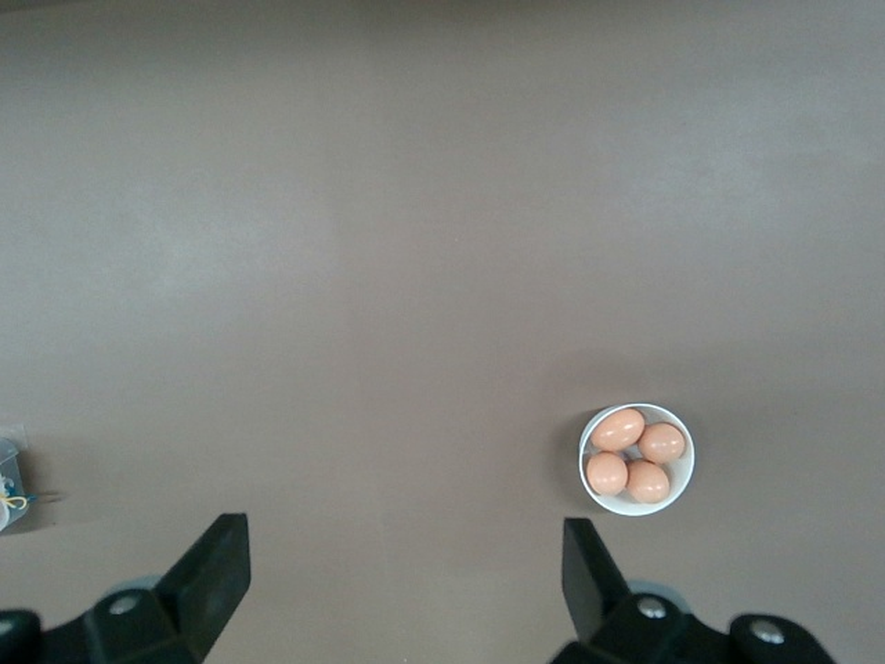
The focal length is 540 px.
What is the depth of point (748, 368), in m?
0.57
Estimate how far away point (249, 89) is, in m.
0.55
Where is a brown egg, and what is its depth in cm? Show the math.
Position in the image: (661, 443)
Edge pixels: (643, 434), (681, 453)
Size in pixels = sqrt((681 - 643)**2 + (453 - 434)**2) = 42 px
True size ~ 4.1 cm
Distance = focal length * true size / size in pixels = 540 * 4.1 / 42 = 52.7 cm
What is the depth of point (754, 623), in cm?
9.9
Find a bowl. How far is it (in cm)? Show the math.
Position in the image: (622, 504)
Edge pixels: (578, 459), (693, 459)
Size in pixels = 693 - 578 = 115 px
True size ~ 11.5 cm
Distance = focal length * true size / size in pixels = 540 * 11.5 / 115 = 54.0 cm
